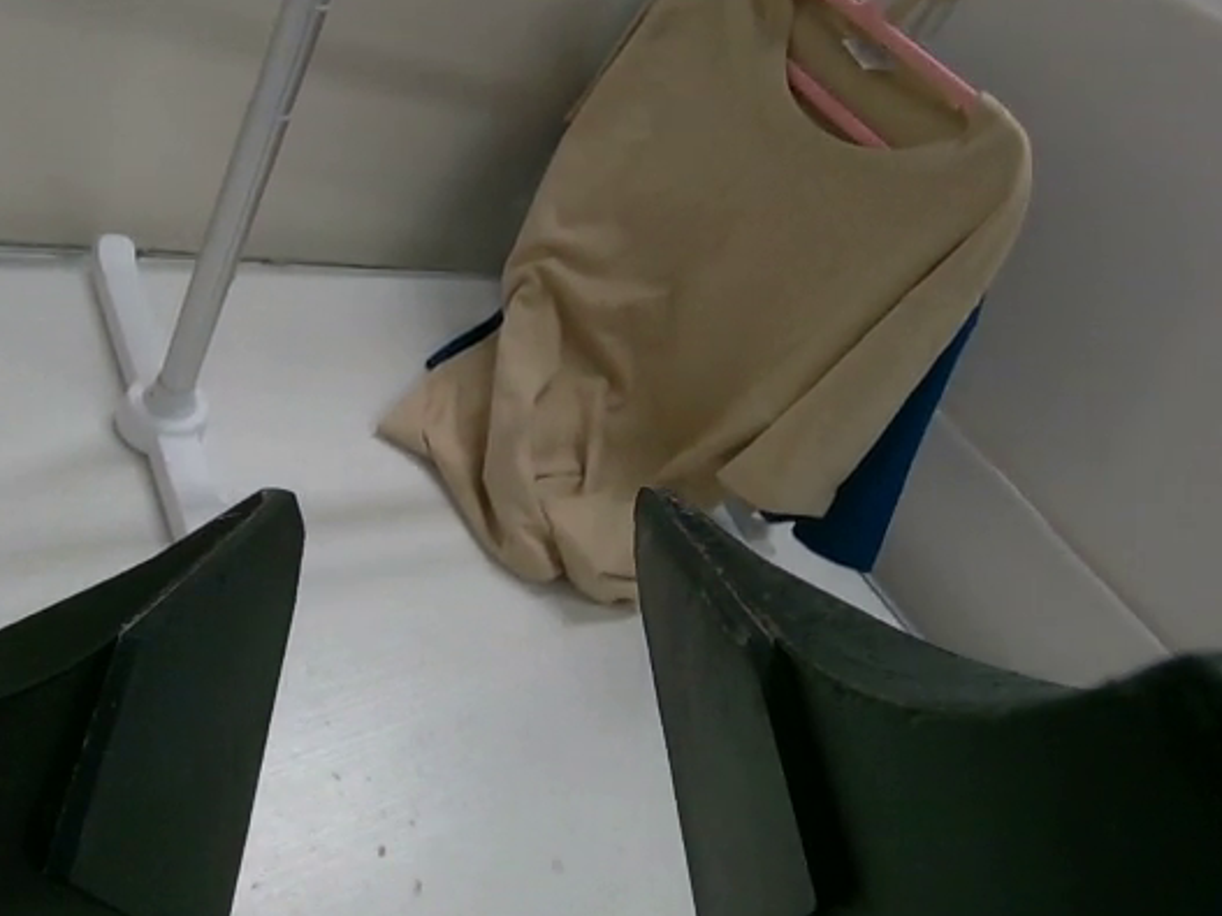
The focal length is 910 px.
**Question:** What does the t-shirt measure across? [centimetres]
**Answer:** Approximately 36.6 cm

**Question:** Give the depth of the t-shirt relative to the camera. [centimetres]
**Answer:** Approximately 72.4 cm

